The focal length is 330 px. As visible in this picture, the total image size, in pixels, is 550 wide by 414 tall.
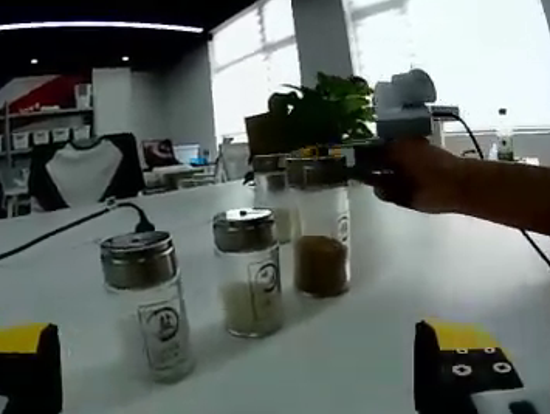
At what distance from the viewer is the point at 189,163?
3.337 m

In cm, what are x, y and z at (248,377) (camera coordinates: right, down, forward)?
(-1.4, 10.3, 17.8)

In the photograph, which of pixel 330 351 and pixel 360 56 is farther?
pixel 360 56

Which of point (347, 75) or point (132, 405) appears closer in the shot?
point (132, 405)

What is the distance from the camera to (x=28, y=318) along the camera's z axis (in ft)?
0.748

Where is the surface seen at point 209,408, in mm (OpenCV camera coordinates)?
(-32, 110, 150)

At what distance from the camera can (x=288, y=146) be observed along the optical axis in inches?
40.72

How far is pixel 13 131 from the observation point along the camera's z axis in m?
3.494

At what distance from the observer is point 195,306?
0.910 feet

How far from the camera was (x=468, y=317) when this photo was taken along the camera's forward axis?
0.209m

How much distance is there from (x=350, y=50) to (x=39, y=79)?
14.813 ft

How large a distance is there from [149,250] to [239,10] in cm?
407.0

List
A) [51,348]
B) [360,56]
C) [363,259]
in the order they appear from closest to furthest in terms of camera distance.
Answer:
1. [51,348]
2. [363,259]
3. [360,56]

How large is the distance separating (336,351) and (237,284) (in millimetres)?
82

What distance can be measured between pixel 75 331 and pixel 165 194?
0.952 m

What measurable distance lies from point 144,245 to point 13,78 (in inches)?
216.28

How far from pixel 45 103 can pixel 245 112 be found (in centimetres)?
314.6

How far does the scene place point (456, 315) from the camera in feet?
0.707

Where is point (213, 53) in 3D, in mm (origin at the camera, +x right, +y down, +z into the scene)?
(-824, -2113, 4084)

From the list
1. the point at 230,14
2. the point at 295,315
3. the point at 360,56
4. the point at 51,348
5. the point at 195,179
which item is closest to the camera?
the point at 51,348

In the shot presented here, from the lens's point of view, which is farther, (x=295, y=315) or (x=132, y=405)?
(x=295, y=315)

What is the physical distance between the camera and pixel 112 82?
14.836 ft

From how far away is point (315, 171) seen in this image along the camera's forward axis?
0.862 feet
